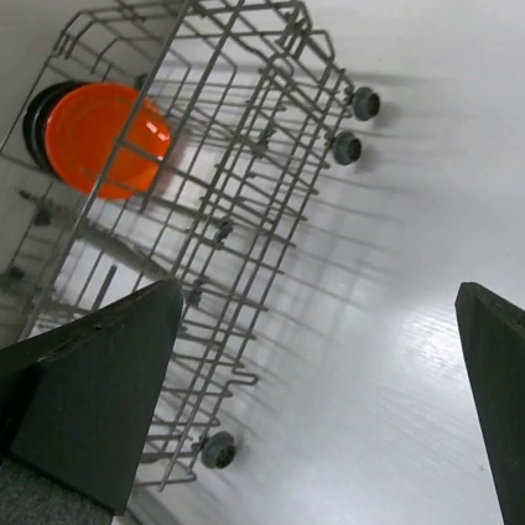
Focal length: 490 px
Input: What depth does the camera see the dish rack seen at (243, 183) at?
Output: 0.576 metres
Input: Looking down from my wrist, is the dish rack seen at (243, 183) off to my left?
Output: Yes
